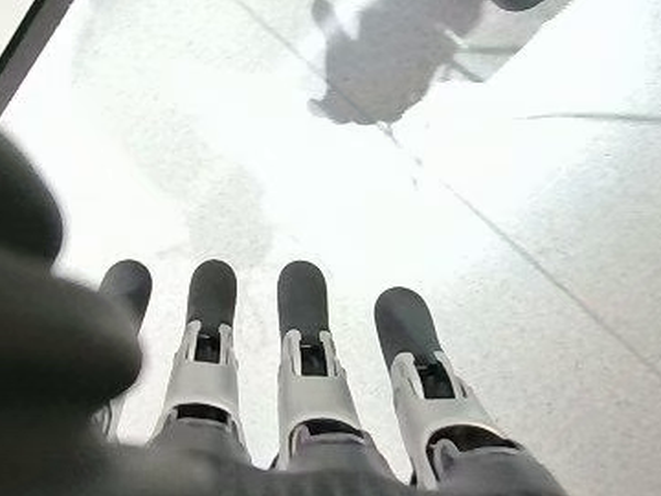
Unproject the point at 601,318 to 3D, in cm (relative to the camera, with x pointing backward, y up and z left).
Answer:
(-59.5, -6.9, -25.2)

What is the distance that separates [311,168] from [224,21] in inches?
6.74

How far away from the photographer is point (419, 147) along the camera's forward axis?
1.870 ft

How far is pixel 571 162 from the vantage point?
0.568m

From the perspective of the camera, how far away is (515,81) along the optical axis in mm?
553

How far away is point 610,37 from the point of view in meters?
0.541

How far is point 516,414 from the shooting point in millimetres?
623

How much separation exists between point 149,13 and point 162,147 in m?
0.136

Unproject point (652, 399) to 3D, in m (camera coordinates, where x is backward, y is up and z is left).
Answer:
(-0.607, -0.149, -0.304)

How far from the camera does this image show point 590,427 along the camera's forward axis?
61.9 cm

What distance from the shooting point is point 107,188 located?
59.3cm

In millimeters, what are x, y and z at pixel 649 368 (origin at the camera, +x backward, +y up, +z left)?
(-601, -117, -296)

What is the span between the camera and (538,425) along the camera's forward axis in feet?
2.043

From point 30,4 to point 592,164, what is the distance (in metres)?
0.543

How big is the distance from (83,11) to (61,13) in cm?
2.4

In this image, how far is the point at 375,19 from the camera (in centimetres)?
54.3

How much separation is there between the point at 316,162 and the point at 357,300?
0.506 feet

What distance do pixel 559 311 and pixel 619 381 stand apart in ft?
0.295
